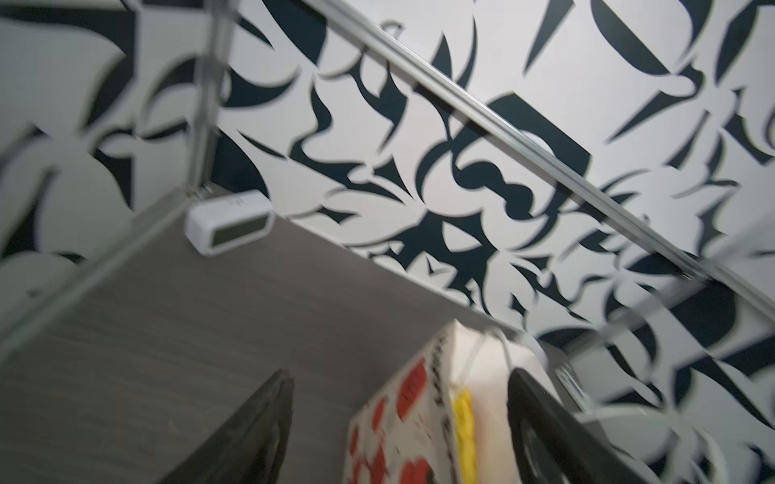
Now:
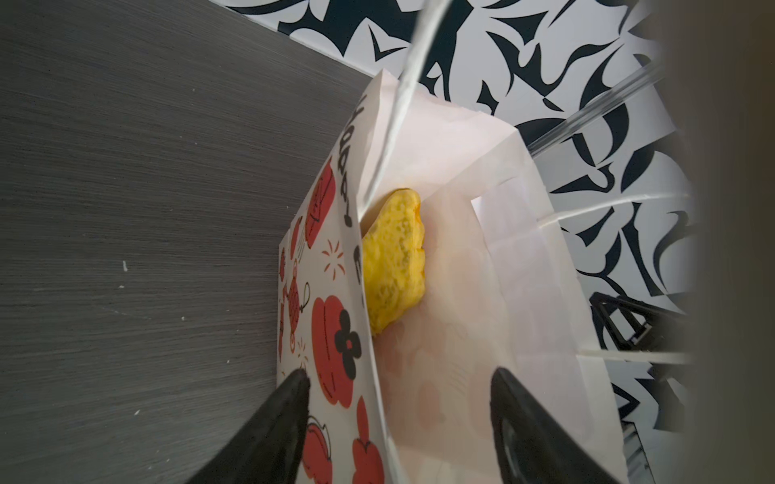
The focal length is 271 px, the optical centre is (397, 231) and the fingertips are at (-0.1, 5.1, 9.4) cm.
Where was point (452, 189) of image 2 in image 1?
[494, 391]
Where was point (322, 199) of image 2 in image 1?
[414, 387]
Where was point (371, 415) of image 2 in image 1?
out of view
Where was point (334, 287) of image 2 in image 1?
[423, 452]
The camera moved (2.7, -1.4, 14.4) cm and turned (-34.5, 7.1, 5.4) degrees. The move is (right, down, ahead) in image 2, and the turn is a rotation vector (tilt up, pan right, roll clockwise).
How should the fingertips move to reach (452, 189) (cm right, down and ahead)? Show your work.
In image 1: (494, 391)
Lens distortion: small, but non-square pixels can throw off triangulation
Depth ≈ 24.1 cm
Right of the camera ≈ 4.9 cm
Down from the camera ≈ -3.5 cm
Offset = (right, down, depth) - fingertips = (4.9, -3.5, 24.1) - (-0.1, 5.1, 9.4) = (5.0, -8.6, 14.7) cm
Between the fingers? no
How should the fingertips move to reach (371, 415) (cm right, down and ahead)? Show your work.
In image 1: out of view, so can't triangulate
Depth ≈ 12.0 cm
Right of the camera ≈ -1.1 cm
Down from the camera ≈ 7.7 cm
Offset = (right, down, depth) - fingertips = (-1.1, 7.7, 12.0) - (-0.1, 5.1, 9.4) = (-1.0, 2.6, 2.6) cm
Between the fingers? no
